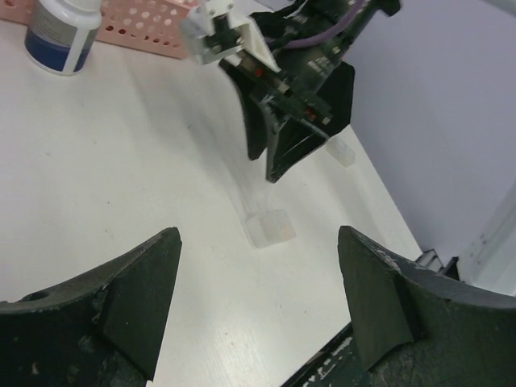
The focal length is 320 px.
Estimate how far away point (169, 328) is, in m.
0.261
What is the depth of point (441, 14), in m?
0.687
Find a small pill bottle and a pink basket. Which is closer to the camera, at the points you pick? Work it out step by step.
Small pill bottle: pixel (63, 26), depth ≈ 26.5 cm
Pink basket: pixel (139, 24), depth ≈ 36.2 cm
Compare the depths: 26.5 < 36.2
Answer: small pill bottle
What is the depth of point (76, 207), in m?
0.257
